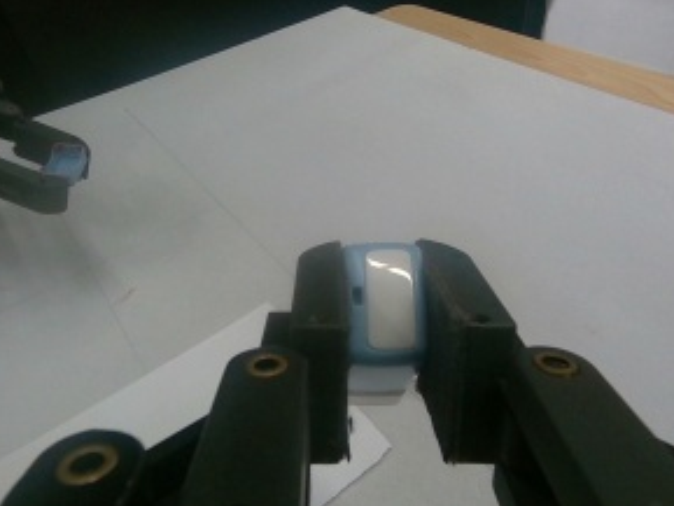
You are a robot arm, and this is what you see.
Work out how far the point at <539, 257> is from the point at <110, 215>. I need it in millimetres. Around 278mm.
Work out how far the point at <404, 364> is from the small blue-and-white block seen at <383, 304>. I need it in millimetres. Around 11mm.
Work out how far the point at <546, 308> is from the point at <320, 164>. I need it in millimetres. Around 189mm.
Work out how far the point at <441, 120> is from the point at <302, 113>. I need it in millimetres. Around 116mm.
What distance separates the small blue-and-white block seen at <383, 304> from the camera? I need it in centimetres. Around 9.0cm.
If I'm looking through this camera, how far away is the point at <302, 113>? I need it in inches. Around 16.8in.
